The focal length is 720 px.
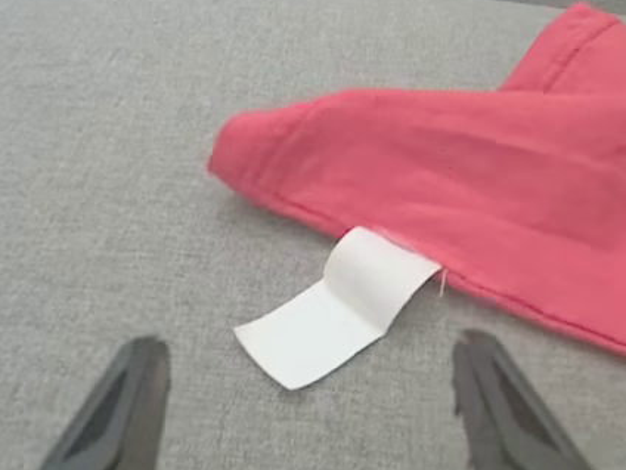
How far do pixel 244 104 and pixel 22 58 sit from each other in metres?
0.10

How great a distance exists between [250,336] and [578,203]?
10.9 centimetres

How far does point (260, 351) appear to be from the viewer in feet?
0.61

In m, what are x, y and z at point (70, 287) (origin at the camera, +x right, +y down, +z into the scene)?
(-0.069, 0.015, 0.202)

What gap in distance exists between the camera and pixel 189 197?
0.23 m

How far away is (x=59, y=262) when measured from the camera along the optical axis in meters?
0.21

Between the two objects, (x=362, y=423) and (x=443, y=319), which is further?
(x=443, y=319)

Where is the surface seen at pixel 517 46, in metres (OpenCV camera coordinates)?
(0.096, -0.088, 0.346)

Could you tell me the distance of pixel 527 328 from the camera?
7.85 inches

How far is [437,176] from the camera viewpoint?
225 millimetres

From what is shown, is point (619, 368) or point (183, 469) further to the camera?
point (619, 368)

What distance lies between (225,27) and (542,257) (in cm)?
19.7

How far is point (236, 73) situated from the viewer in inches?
11.90

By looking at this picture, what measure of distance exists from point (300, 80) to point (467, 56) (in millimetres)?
82

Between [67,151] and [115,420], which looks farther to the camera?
[67,151]

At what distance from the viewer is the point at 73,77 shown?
0.29 metres

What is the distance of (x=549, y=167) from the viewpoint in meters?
0.22

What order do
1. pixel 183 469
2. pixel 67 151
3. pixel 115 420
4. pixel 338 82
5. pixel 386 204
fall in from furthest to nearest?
pixel 338 82 → pixel 67 151 → pixel 386 204 → pixel 183 469 → pixel 115 420

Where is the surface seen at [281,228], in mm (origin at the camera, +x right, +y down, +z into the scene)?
(-10, -2, 225)

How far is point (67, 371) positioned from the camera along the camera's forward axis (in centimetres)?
18.0

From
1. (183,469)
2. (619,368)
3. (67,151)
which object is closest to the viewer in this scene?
(183,469)

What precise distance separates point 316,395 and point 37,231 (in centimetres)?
10.2

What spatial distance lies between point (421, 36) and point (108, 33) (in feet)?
0.47
